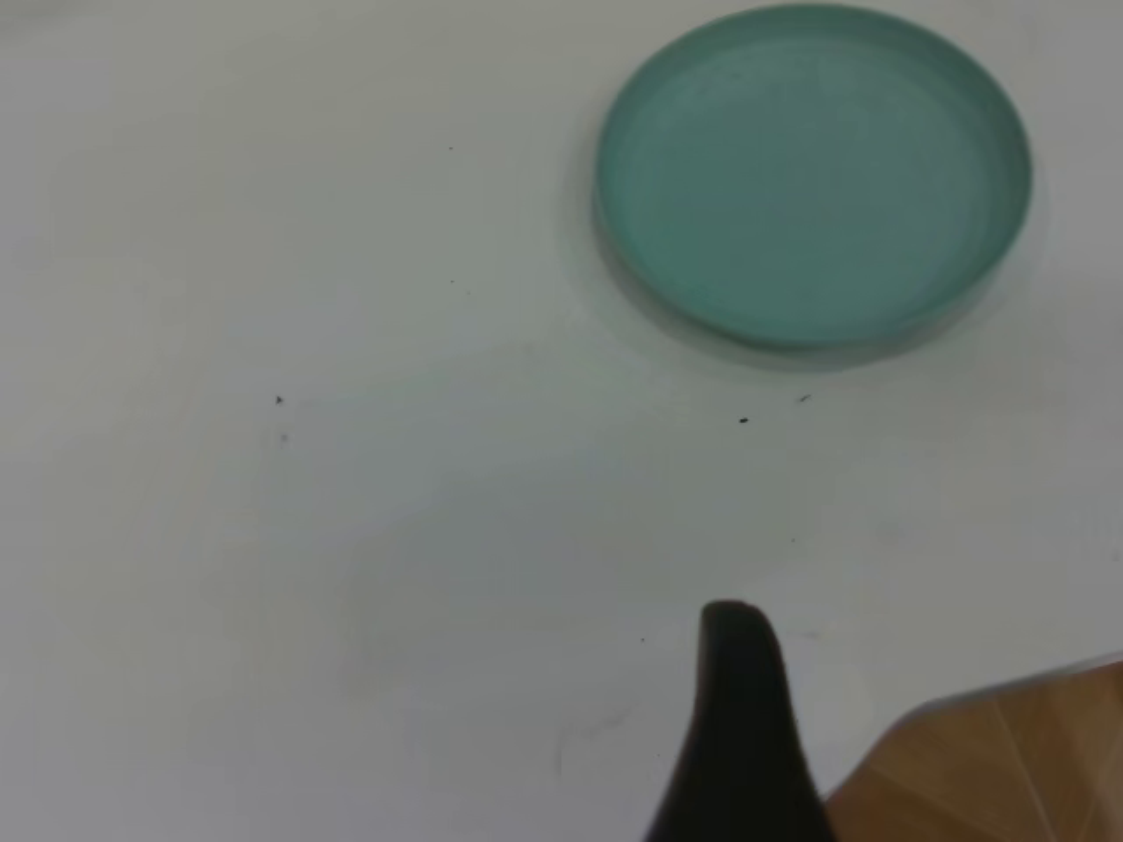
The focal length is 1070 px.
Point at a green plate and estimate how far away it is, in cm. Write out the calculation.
Position in the image: (813, 167)
Opposite edges: (597, 175), (1030, 175)
Size in the image = 1030 - 597 = 433 px
True size ~ 20.3 cm
Distance = focal length * true size / size in the image = 1070 * 20.3 / 433 = 50.2 cm
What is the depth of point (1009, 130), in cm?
52.1
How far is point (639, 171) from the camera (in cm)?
53.0
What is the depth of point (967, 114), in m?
0.531
